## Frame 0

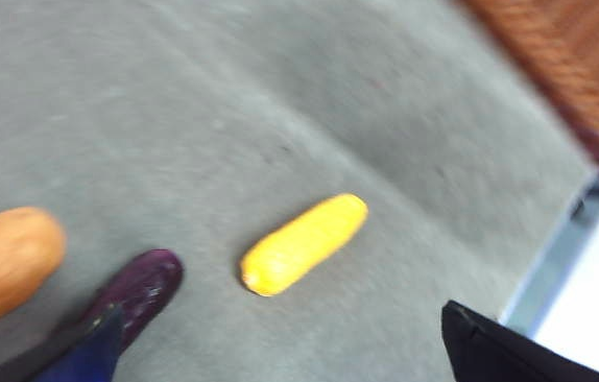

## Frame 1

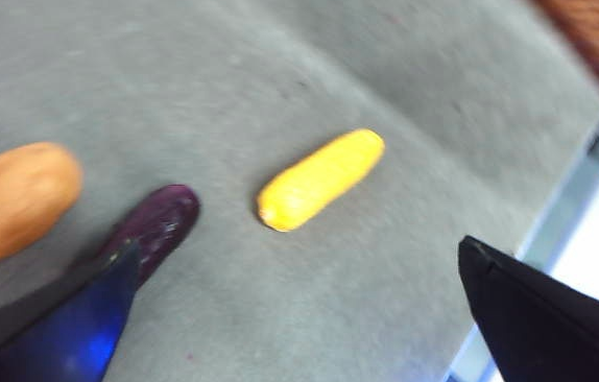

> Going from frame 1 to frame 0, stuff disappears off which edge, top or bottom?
Bottom
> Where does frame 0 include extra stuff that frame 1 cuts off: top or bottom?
Top
